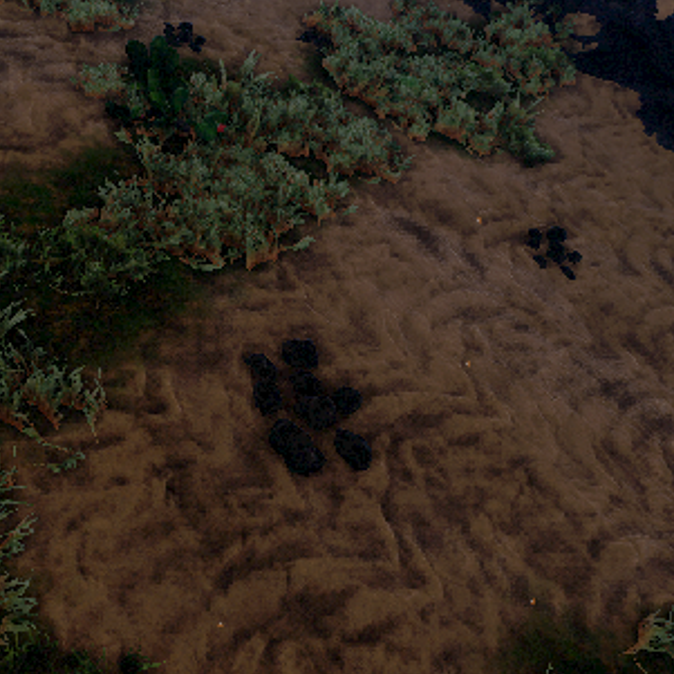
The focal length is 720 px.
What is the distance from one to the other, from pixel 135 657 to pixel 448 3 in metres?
9.24

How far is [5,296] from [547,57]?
7.43m

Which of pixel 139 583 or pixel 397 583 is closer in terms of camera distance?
pixel 139 583

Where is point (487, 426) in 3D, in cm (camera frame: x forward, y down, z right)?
(411, 52, 81)

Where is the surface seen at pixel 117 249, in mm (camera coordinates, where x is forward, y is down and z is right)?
(3848, -464, -1216)

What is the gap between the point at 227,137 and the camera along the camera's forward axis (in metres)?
5.28

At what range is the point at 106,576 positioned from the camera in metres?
2.53

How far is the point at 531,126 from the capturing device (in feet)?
26.1

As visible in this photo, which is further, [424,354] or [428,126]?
[428,126]

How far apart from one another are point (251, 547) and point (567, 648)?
1.45 meters

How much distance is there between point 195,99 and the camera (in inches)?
230

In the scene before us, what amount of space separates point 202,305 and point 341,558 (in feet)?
5.39

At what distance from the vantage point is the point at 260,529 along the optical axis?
9.77 ft

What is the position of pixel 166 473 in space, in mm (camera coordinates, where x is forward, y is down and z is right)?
(3000, 601, -750)

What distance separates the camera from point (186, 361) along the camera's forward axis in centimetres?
360

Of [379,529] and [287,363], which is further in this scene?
[287,363]

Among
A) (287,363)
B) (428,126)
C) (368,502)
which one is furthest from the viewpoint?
(428,126)

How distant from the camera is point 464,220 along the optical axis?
6.05m

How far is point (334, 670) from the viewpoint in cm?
263

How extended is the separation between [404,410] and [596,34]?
7197 mm

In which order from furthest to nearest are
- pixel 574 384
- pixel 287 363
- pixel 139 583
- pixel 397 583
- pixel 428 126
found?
pixel 428 126 → pixel 574 384 → pixel 287 363 → pixel 397 583 → pixel 139 583

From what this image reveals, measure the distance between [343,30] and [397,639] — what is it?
696 centimetres

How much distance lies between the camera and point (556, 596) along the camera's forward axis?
336 centimetres
